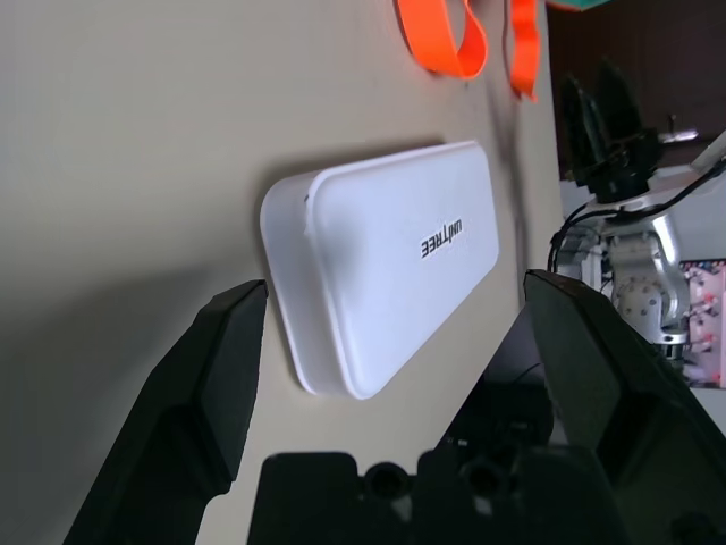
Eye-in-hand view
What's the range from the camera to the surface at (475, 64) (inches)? 12.4 inches
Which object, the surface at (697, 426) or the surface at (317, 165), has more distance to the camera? the surface at (317, 165)
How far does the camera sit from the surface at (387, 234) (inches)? 7.3 inches
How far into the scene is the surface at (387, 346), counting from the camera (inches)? 7.3 inches
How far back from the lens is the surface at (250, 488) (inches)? 5.9 inches
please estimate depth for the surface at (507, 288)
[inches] 16.8 inches
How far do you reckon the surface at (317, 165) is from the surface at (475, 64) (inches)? 7.5 inches
